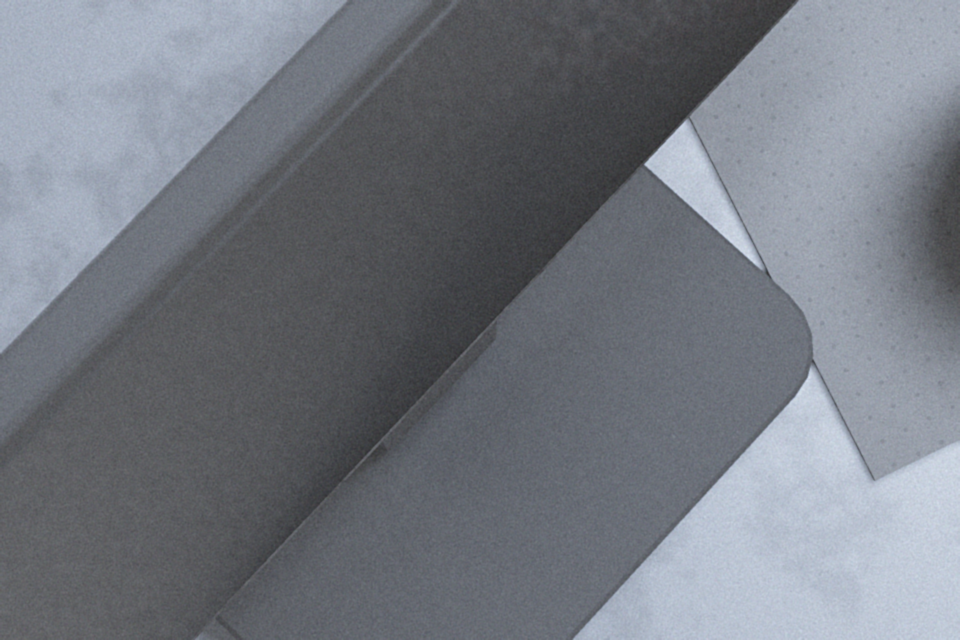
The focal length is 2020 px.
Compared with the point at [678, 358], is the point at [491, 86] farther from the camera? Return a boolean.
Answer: false
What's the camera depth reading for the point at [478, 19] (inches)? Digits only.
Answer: 11.0
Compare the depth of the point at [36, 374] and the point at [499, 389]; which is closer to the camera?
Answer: point at [36, 374]
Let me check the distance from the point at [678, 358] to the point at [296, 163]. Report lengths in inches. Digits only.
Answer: 18.1
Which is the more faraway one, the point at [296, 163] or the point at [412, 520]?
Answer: point at [412, 520]
